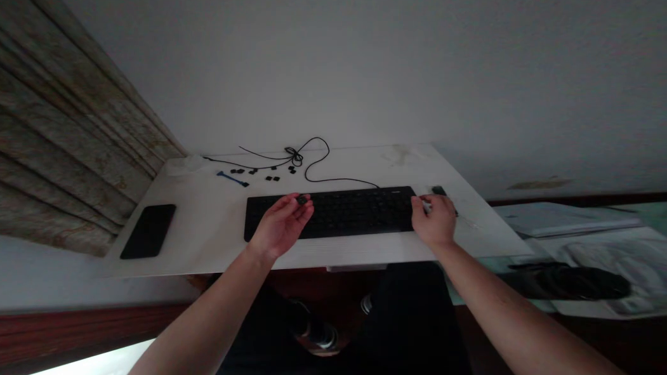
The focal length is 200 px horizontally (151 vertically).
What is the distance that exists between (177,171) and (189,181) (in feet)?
0.213

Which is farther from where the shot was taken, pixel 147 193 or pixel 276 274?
pixel 276 274

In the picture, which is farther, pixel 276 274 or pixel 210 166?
pixel 276 274

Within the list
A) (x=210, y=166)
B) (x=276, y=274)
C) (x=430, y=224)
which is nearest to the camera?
(x=430, y=224)

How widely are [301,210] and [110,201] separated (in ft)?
1.429

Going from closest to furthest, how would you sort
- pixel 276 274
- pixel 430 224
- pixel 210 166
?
pixel 430 224 → pixel 210 166 → pixel 276 274

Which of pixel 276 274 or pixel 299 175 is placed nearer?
pixel 299 175

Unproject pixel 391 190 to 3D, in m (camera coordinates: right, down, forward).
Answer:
(0.138, 0.008, 0.536)

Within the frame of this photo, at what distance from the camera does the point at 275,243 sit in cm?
31.2

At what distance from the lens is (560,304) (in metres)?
0.677

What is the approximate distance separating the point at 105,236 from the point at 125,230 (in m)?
0.037

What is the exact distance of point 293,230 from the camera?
34.3cm

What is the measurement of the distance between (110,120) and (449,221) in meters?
0.740

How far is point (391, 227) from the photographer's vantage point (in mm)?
477

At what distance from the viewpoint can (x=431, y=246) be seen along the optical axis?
0.428m

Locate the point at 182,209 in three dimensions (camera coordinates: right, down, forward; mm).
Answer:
(-381, 75, 444)

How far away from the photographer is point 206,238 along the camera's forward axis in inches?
15.86

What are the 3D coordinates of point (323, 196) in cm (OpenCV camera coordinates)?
(-3.0, 2.8, 50.0)

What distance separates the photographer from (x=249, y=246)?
11.80 inches

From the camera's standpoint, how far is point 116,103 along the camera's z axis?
0.325m

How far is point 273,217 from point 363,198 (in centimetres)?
25.0

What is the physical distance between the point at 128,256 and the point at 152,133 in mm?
394

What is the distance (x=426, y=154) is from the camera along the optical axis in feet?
2.130
